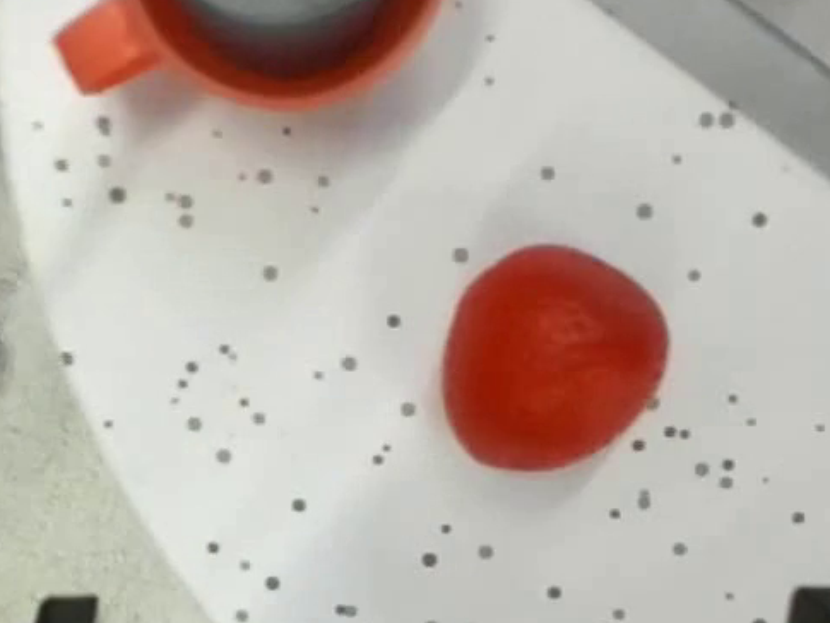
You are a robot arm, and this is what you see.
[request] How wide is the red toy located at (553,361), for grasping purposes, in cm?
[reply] about 4.2 cm
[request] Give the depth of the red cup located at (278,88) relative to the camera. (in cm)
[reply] about 22.0 cm
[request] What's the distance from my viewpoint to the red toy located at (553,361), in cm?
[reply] about 24.5 cm
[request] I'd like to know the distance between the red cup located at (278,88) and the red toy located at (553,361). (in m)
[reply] about 0.075 m
